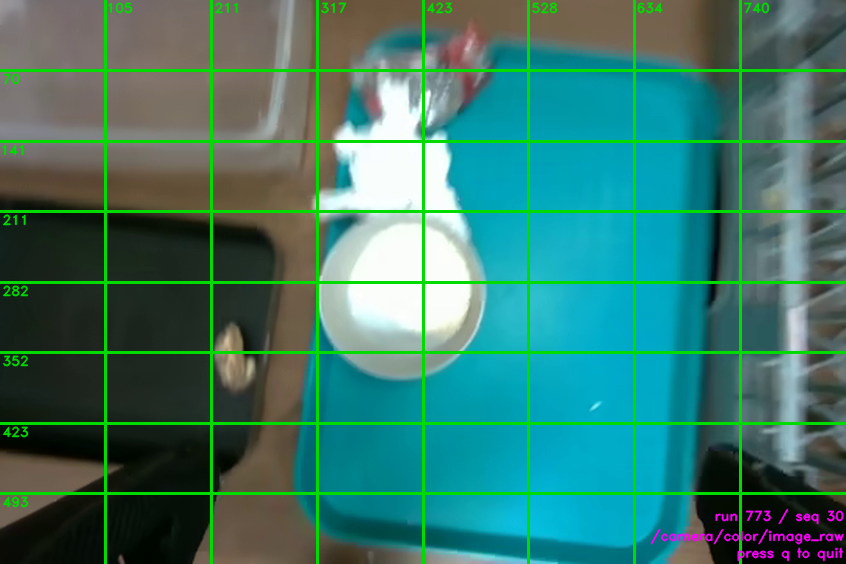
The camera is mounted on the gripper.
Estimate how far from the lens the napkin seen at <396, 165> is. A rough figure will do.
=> 0.39 m
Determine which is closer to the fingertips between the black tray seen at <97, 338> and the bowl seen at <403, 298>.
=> The bowl
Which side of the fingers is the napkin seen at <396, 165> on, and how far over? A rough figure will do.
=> 0.05 m to the left
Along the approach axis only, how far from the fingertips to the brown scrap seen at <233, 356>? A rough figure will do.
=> 0.25 m
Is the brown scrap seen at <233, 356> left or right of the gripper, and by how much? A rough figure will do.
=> 0.17 m to the left
